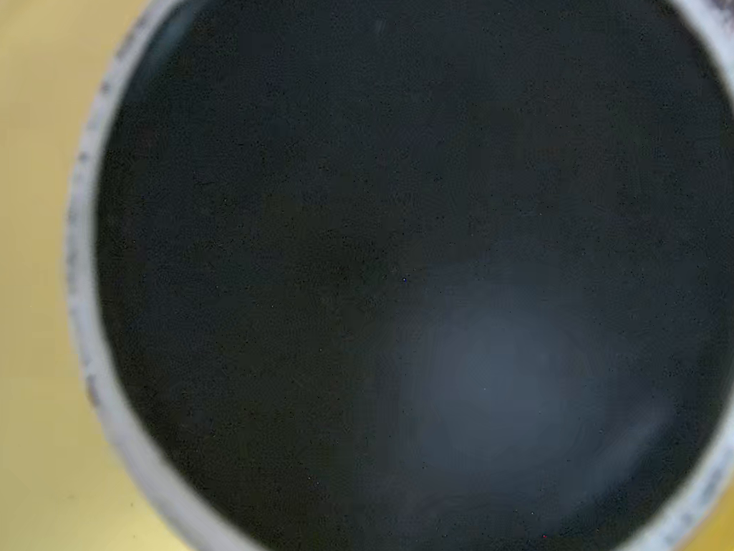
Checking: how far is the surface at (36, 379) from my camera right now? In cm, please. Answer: 14.8 centimeters
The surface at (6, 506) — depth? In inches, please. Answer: 5.9 inches
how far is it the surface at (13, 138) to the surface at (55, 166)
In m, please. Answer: 0.015 meters
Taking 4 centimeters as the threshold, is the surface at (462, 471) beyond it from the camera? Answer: yep
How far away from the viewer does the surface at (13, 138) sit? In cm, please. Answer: 14.5 centimeters
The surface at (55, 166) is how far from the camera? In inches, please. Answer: 5.7 inches
